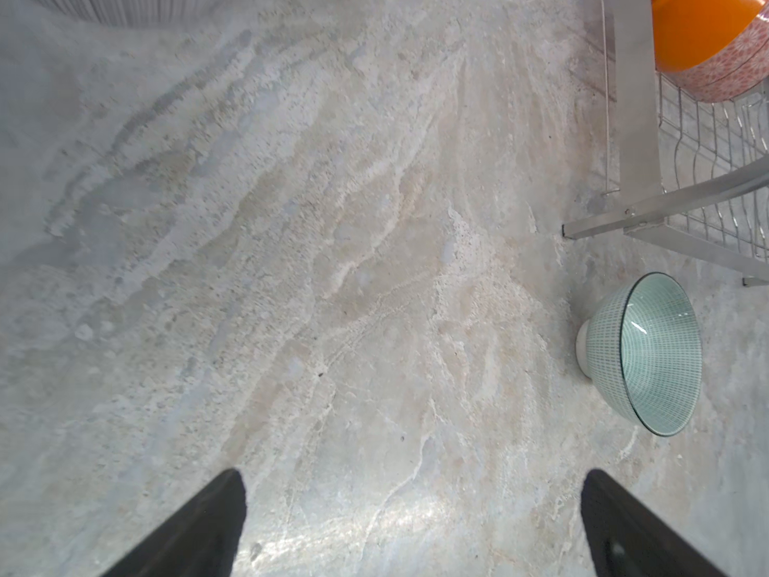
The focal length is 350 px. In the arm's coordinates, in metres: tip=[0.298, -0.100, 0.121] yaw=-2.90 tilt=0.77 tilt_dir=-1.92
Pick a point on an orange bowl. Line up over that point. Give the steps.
Orange bowl: pixel (708, 0)
Where the gripper would land: (316, 415)
Error right in the picture ~ 0.257 m
Error up in the picture ~ 0.273 m
Picture right, in the arm's axes = (cos(yaw), sin(yaw)) = (cos(-2.90), sin(-2.90)) = (-0.971, -0.239)
Picture up, in the arm's axes = (-sin(yaw), cos(yaw)) = (0.239, -0.971)
Move = error right * picture right + error up * picture up = 0.257 * (-0.971, -0.239) + 0.273 * (0.239, -0.971) = (-0.184, -0.327) m
New position = tip + move = (0.298, -0.100) + (-0.184, -0.327) = (0.114, -0.427) m
Distance to move = sqrt((-0.184)**2 + (-0.327)**2) = 0.375 m
Lined up before the move (within 0.02 m)? 0.375 >= 0.02, so no
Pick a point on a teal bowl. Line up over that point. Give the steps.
Teal bowl: pixel (639, 340)
Where the gripper would land: (316, 415)
Error right in the picture ~ 0.278 m
Error up in the picture ~ 0.037 m
Picture right, in the arm's axes = (cos(yaw), sin(yaw)) = (cos(-2.90), sin(-2.90)) = (-0.971, -0.239)
Picture up, in the arm's axes = (-sin(yaw), cos(yaw)) = (0.239, -0.971)
Move = error right * picture right + error up * picture up = 0.278 * (-0.971, -0.239) + 0.037 * (0.239, -0.971) = (-0.261, -0.102) m
New position = tip + move = (0.298, -0.100) + (-0.261, -0.102) = (0.037, -0.202) m
Distance to move = sqrt((-0.261)**2 + (-0.102)**2) = 0.280 m
Lined up before the move (within 0.02 m)? 0.280 >= 0.02, so no
